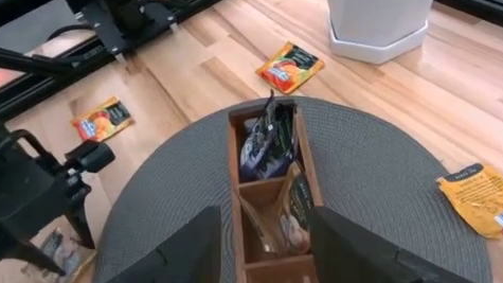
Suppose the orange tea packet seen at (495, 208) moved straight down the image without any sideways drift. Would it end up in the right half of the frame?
yes

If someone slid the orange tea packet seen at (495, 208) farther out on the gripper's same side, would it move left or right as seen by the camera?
right

